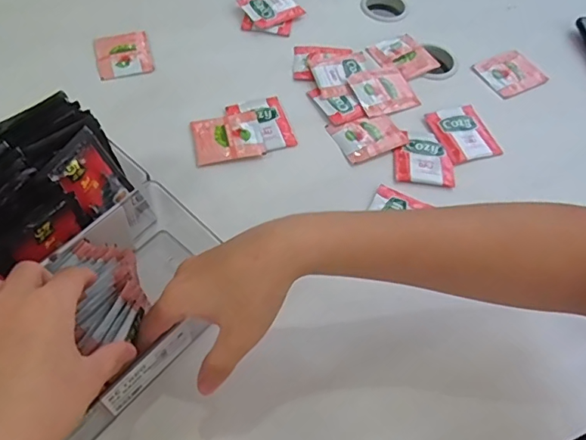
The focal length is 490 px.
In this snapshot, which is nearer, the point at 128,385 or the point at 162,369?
the point at 128,385

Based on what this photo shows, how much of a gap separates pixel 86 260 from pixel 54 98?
6.14 inches

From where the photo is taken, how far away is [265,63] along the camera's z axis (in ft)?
2.039

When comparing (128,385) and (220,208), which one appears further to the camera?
(220,208)

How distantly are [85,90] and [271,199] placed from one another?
10.53 inches

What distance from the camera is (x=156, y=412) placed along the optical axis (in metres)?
0.391

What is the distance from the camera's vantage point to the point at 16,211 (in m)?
0.376

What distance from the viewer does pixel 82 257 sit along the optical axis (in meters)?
0.379

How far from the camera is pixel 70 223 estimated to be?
1.308 ft

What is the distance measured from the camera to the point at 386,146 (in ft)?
1.847

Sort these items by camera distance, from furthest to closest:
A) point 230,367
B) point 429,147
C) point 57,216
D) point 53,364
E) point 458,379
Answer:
point 429,147, point 458,379, point 57,216, point 230,367, point 53,364

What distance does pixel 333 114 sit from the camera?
584 mm

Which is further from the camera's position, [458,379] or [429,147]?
[429,147]

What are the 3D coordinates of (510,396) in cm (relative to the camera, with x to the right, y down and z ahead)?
(18.3, 14.9, 42.5)

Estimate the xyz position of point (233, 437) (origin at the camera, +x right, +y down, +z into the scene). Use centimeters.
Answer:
(-4.8, 17.2, 38.9)

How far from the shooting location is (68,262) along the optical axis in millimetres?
375

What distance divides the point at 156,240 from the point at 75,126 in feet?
0.418

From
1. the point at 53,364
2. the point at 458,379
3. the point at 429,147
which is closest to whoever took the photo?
the point at 53,364

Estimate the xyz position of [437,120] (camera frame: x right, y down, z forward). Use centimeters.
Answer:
(16.8, -11.6, 58.6)

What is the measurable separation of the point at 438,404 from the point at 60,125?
401mm

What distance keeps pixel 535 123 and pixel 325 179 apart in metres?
0.299

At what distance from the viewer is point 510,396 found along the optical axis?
425 mm

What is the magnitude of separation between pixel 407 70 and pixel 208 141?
0.289 meters
